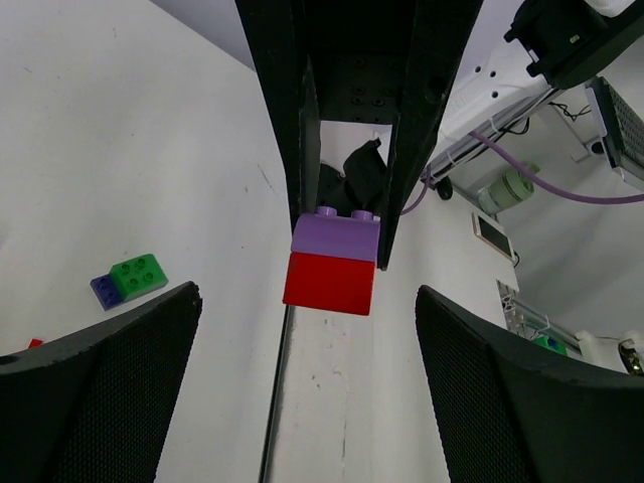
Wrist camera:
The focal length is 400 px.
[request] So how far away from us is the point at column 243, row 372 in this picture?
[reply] 42.2 cm.
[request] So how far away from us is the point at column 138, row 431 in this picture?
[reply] 10.2 cm.
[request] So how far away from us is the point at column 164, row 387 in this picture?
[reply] 11.8 cm.
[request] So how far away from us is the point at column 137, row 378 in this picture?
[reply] 10.1 cm.
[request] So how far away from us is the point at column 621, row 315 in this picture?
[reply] 124.1 cm.
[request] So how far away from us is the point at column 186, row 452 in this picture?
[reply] 35.4 cm.
